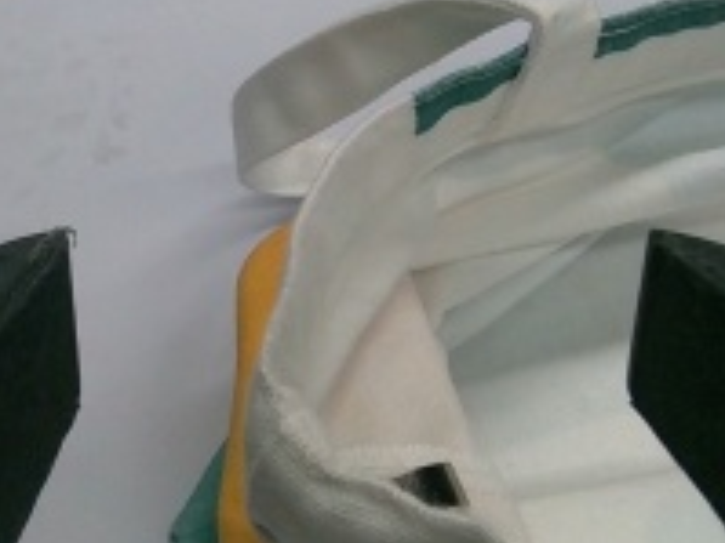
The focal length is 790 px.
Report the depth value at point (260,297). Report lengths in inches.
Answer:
7.0in
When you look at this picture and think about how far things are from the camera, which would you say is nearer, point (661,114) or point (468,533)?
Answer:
Point (468,533)
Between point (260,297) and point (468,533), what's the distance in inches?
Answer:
3.5in
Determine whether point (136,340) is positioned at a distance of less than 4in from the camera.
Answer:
Nope
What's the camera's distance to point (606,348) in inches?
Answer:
9.5in
